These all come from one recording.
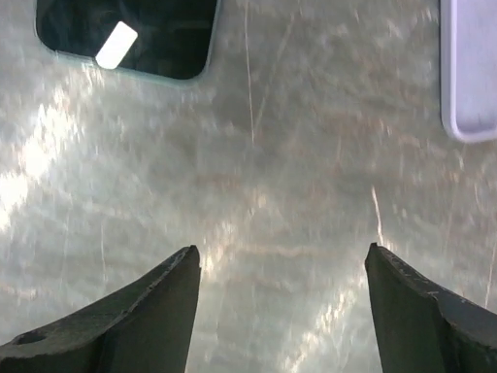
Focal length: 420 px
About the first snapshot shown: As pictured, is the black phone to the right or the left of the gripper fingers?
left

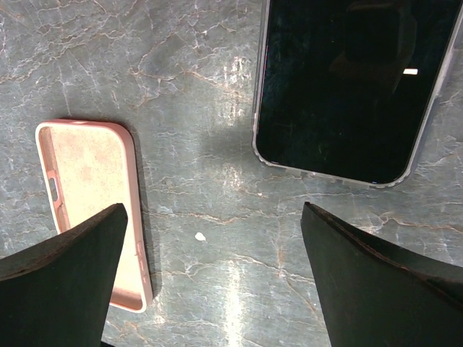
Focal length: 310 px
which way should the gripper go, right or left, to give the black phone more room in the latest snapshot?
left

